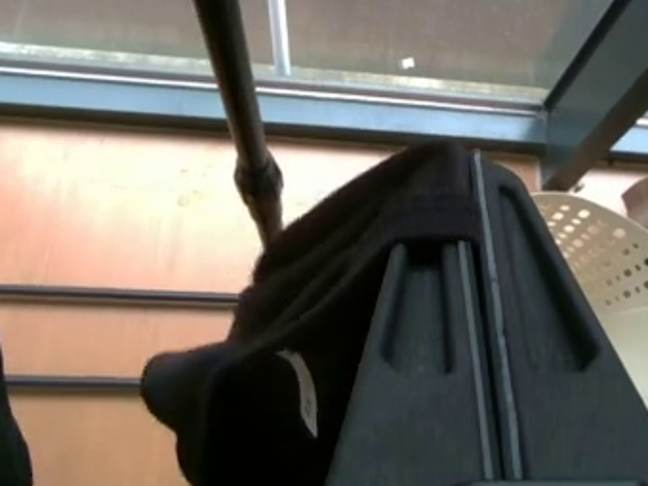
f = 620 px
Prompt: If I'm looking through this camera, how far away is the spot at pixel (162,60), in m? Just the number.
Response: 1.32

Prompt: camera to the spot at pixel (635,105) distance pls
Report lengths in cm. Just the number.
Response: 96

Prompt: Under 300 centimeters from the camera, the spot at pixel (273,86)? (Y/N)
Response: Y

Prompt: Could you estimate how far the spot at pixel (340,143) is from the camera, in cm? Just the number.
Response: 139

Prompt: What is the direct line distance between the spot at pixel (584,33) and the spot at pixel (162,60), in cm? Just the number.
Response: 85

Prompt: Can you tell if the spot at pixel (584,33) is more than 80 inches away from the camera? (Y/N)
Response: N

